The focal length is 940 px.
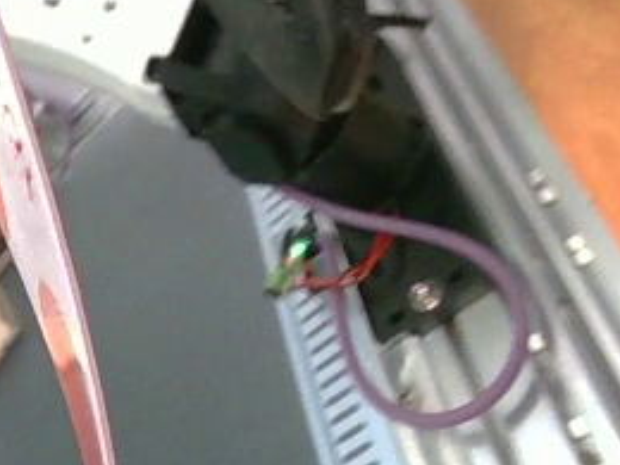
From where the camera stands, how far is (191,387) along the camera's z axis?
0.555 m

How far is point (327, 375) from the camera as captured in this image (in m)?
0.489

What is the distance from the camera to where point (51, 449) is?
62.3cm

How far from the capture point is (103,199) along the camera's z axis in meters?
0.722

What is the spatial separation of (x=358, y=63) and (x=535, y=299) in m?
0.311

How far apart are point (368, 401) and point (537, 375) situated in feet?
0.279

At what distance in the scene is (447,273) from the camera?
46.0cm

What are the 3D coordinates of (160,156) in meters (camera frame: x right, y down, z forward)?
(-0.110, -0.056, 0.689)

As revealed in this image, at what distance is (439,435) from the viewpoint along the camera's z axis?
433 mm

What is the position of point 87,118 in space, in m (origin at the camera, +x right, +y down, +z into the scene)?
(-0.192, -0.099, 0.801)

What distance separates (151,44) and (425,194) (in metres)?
0.158

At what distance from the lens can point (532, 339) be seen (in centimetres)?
42.6

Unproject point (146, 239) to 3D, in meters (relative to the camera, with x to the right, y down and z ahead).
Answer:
(-0.115, 0.005, 0.657)

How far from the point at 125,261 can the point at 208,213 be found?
84mm

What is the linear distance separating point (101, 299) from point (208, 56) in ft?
0.980

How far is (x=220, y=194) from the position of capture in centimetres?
62.0

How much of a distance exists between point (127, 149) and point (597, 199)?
1.295 ft

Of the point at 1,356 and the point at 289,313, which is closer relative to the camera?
the point at 289,313

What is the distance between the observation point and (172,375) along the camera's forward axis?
572 millimetres
